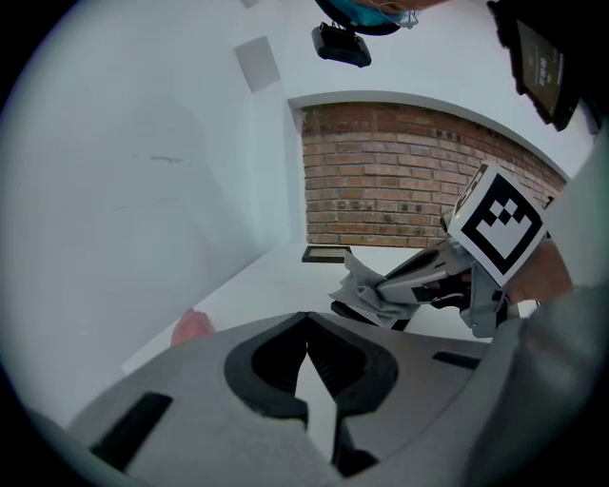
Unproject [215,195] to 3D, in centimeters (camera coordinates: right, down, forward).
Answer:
(-26.8, -14.3, 38.1)

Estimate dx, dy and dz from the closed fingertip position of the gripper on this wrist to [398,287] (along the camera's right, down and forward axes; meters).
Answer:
(0.099, -0.002, 0.033)

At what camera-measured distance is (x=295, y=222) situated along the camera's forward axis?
65.4 centimetres

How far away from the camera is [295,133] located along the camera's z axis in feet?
1.985

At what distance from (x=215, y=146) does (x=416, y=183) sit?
2.813 ft

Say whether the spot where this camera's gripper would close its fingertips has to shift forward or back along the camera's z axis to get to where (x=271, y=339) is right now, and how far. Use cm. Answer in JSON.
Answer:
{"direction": "back", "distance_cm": 4.3}

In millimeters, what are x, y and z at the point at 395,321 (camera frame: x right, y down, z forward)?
(132, 116, 171)

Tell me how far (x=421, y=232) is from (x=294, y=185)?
689mm

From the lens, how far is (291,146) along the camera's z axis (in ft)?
1.875

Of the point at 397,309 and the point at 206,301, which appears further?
the point at 206,301

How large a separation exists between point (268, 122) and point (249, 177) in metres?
0.251

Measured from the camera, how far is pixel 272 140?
0.503m

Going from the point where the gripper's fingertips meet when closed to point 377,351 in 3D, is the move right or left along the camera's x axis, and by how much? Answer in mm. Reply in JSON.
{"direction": "right", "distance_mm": 26}

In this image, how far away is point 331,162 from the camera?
2.154 ft

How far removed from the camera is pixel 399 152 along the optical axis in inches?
21.93

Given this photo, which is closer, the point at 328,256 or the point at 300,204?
the point at 328,256

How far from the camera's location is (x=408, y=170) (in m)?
0.569

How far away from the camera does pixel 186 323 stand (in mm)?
130

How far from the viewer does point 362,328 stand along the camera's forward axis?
78 millimetres

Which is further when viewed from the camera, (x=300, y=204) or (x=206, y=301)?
(x=300, y=204)

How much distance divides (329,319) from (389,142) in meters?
0.820

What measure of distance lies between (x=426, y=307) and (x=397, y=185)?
61.6 centimetres

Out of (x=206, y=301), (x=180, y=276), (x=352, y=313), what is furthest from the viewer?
(x=180, y=276)

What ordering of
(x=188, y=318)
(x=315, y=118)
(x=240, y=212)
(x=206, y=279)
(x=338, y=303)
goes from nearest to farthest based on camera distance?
(x=188, y=318)
(x=338, y=303)
(x=206, y=279)
(x=240, y=212)
(x=315, y=118)

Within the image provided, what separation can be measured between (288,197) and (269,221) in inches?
5.15

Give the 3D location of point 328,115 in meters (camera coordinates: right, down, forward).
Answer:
(0.125, -0.653, 0.586)

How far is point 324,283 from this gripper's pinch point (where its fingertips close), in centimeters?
19.9
